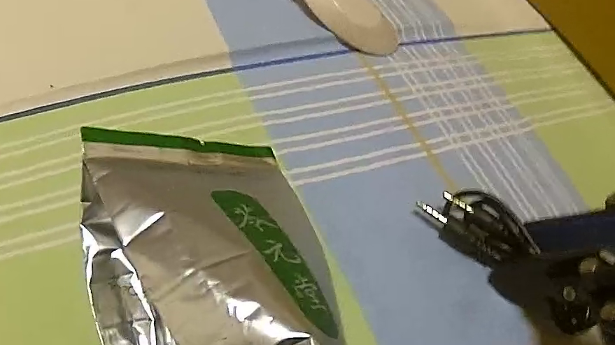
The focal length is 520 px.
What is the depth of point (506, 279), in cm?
18.3
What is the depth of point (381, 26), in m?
0.256
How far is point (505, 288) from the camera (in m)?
0.186
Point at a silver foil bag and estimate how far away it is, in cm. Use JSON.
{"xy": [207, 276], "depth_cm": 13.1}
